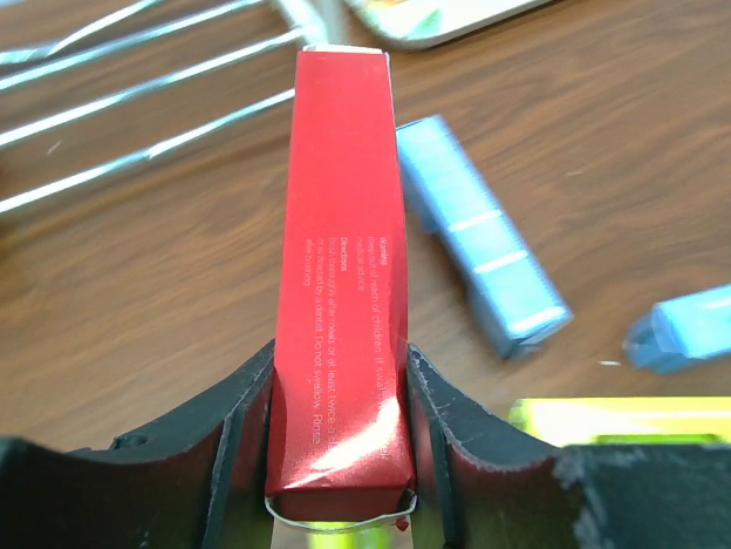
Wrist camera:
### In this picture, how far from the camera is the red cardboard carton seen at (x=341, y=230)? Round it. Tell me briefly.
Roughly 0.15 meters from the viewpoint.

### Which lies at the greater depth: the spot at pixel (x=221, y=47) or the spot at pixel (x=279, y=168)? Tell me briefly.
The spot at pixel (x=221, y=47) is farther.

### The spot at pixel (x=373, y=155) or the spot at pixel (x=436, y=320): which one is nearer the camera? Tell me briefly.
I'd say the spot at pixel (x=373, y=155).

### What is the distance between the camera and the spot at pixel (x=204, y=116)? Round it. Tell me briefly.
About 0.37 meters.

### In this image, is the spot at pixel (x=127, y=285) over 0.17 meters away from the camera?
Yes.

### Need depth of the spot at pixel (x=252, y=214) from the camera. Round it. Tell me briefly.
Roughly 0.32 meters from the viewpoint.

